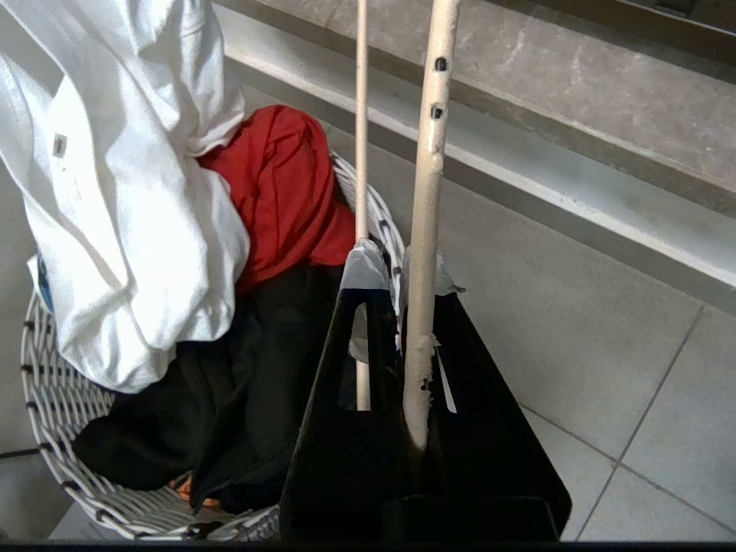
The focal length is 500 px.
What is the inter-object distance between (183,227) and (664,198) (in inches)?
18.79

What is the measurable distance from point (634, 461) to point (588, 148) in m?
0.401

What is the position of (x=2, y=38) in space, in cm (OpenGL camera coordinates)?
(-22.4, 14.6, -29.5)

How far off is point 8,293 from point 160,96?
755 millimetres

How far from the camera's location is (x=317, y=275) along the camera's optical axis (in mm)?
437

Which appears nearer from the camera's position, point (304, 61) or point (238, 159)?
point (238, 159)

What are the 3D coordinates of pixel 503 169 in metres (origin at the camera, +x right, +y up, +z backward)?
(0.176, 0.139, -0.657)

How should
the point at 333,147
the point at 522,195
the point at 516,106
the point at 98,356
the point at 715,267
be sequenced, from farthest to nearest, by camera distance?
1. the point at 333,147
2. the point at 522,195
3. the point at 715,267
4. the point at 516,106
5. the point at 98,356

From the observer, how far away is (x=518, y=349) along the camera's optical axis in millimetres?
686

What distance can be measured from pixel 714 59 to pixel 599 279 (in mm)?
323

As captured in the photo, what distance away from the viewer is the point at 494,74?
0.484 m

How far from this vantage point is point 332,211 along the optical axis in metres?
0.440

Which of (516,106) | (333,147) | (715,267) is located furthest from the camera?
(333,147)

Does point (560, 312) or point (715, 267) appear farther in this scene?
point (560, 312)

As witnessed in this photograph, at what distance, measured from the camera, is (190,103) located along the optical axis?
359mm

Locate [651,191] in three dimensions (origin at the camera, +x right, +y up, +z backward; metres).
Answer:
(0.297, 0.089, -0.532)

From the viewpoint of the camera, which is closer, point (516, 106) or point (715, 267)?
point (516, 106)

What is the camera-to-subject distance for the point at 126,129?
34.6cm

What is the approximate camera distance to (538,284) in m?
0.699

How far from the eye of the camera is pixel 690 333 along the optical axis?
2.093ft

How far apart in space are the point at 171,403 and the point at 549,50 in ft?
1.566

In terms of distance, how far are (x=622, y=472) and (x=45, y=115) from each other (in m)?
0.702

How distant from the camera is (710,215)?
51.1cm
